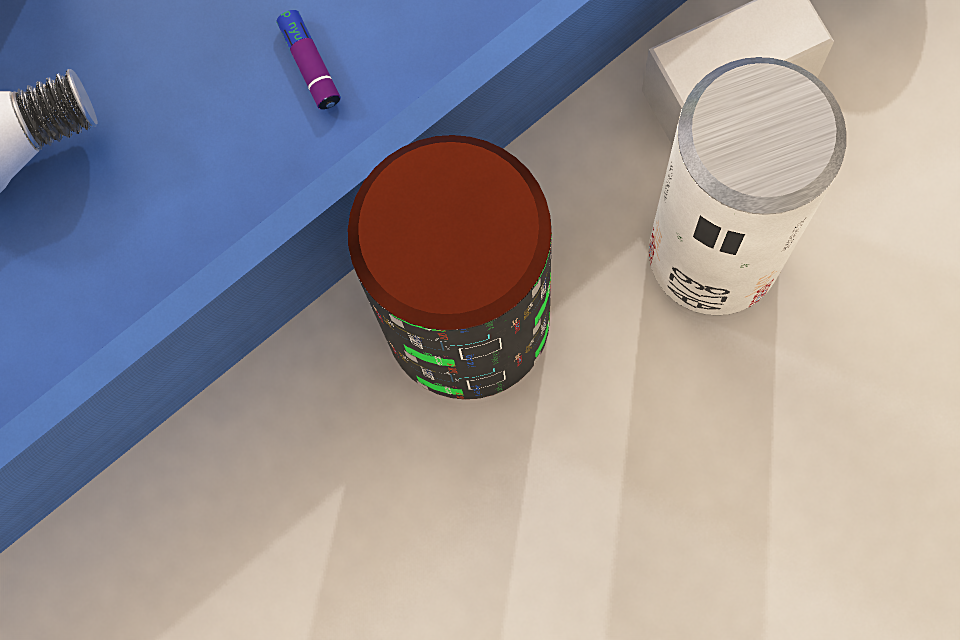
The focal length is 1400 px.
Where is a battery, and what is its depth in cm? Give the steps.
Pixel: (308, 59)
Edge pixels: (285, 12), (331, 106)
Size in the image = sqrt((331 - 285)^2 + (106 - 12)^2) = 105 px
Actual size ≈ 4.6 cm
Distance = focal length * actual size / size in the image = 1400 * 4.6 / 105 = 61.3 cm
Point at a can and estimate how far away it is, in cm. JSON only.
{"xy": [743, 182], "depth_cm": 43.6}
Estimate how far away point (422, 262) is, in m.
0.45
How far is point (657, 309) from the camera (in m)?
0.56
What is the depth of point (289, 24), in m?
0.59
